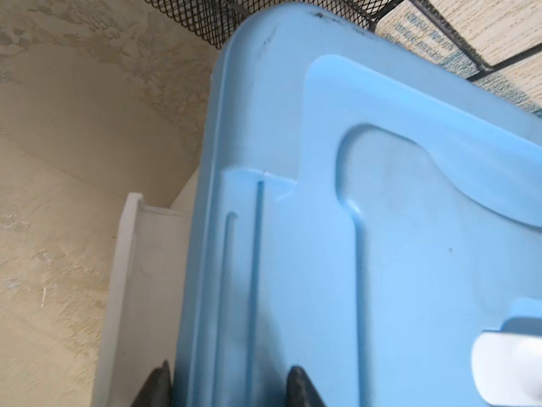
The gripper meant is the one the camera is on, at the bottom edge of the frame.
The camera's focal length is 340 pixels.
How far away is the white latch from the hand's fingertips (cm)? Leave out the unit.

13.2

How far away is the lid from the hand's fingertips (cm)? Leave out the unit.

9.1

